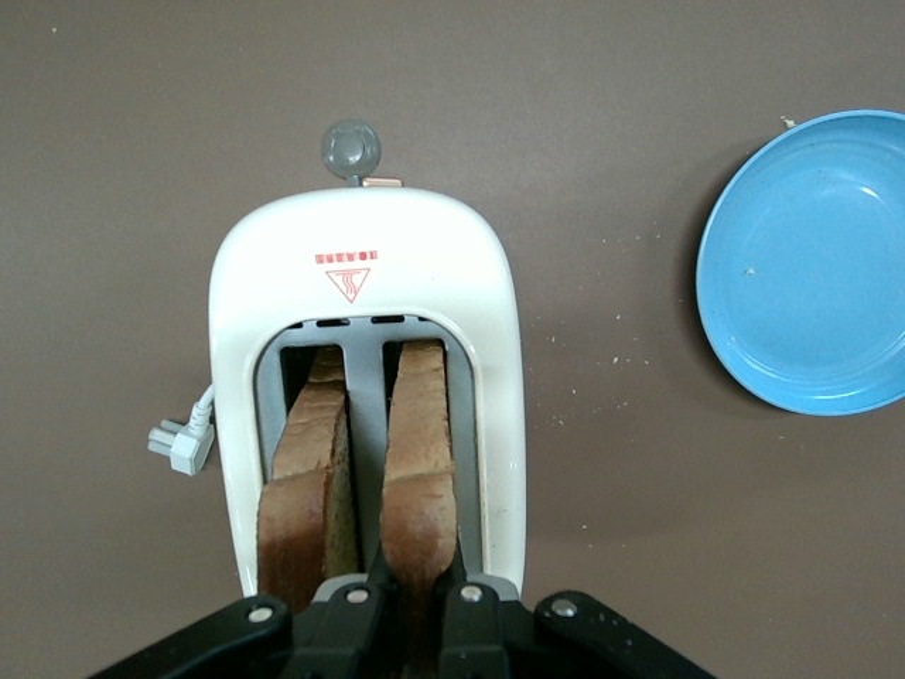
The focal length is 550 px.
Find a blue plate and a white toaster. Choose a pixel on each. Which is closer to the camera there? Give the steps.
Blue plate: at (819, 269), depth ≈ 37.4 cm
White toaster: at (366, 269), depth ≈ 21.1 cm
Depths: 21.1 < 37.4
Closer to the camera: white toaster
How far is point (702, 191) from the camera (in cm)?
36.9
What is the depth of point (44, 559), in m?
0.402
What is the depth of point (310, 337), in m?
0.220
